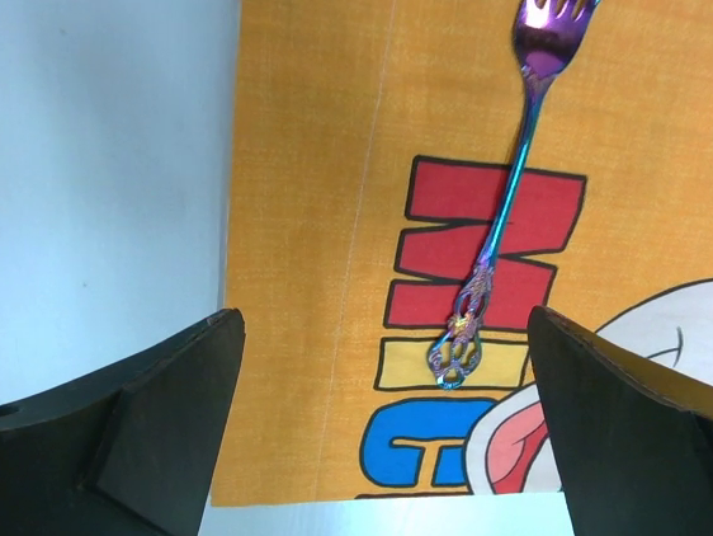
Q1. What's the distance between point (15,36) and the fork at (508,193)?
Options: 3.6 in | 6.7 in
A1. 6.7 in

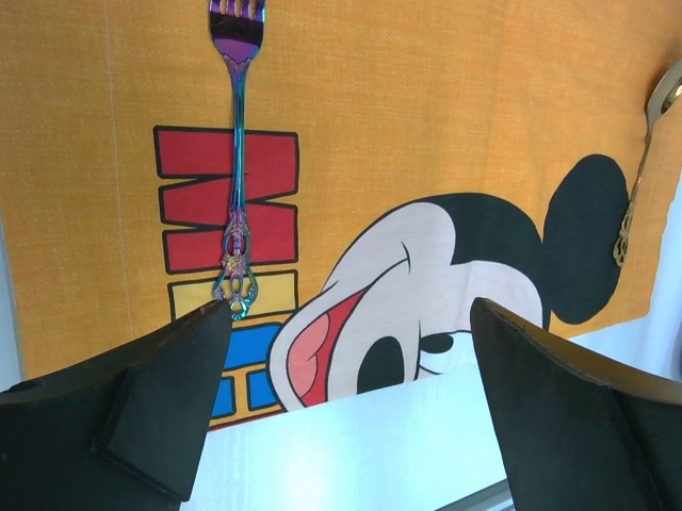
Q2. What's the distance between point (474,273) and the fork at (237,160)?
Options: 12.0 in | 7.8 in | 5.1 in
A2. 7.8 in

